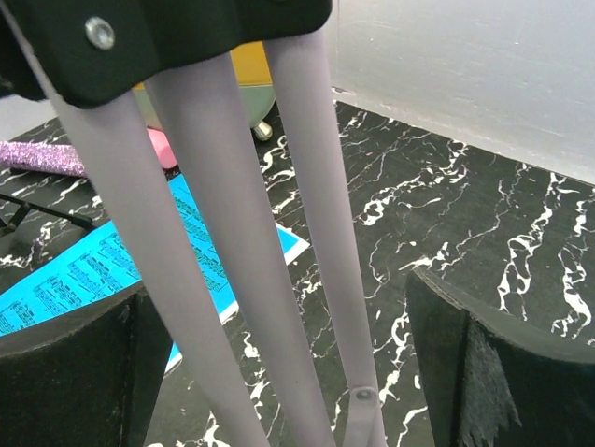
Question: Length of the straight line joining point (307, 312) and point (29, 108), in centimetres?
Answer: 60.5 cm.

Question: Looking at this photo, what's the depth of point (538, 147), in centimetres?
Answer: 49.1 cm.

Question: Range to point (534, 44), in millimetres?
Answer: 438 mm.

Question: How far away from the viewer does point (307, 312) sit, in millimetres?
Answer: 381 mm.

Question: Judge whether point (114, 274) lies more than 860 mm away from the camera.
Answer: No.

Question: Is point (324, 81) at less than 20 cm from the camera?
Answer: Yes.

